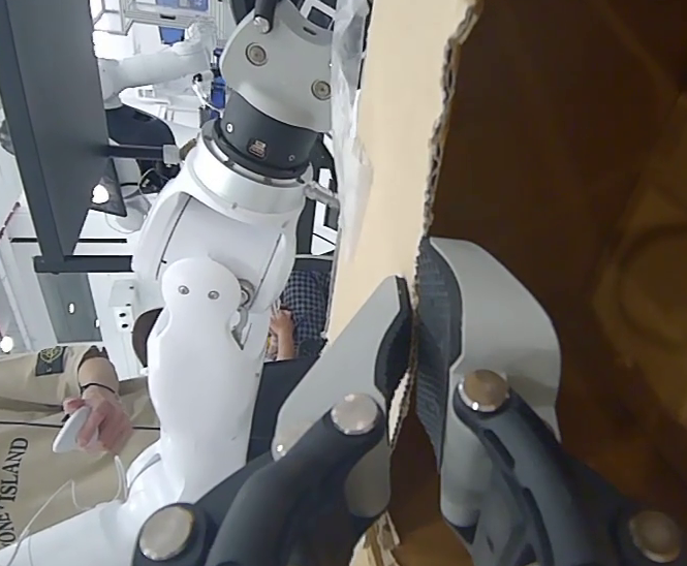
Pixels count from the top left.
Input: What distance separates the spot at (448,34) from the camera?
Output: 93 millimetres
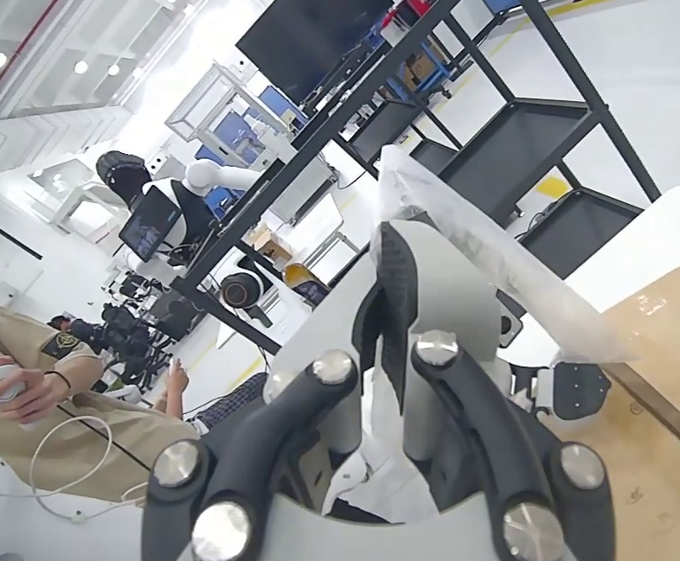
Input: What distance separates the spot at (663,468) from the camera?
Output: 270 millimetres
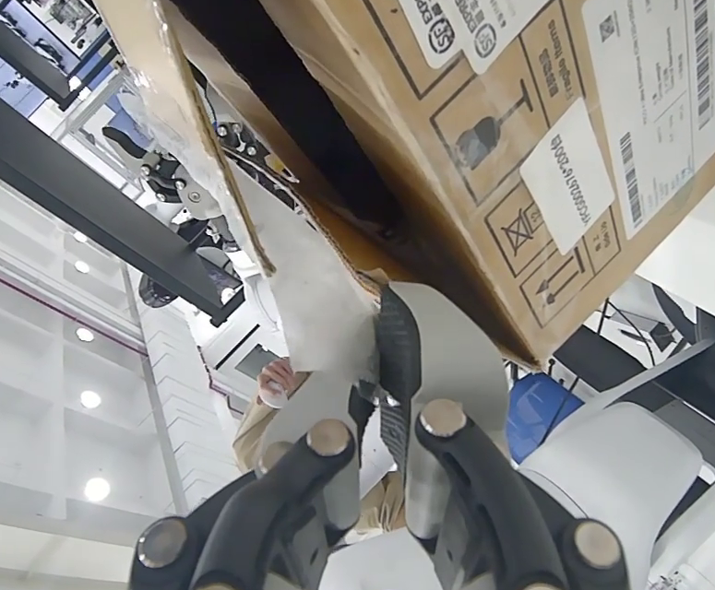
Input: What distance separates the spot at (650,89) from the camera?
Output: 139 millimetres
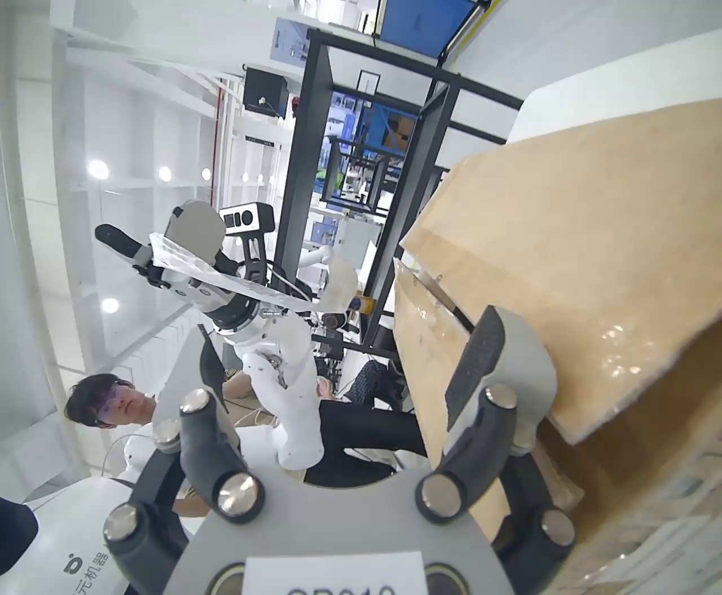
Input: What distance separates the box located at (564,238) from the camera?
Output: 119 millimetres
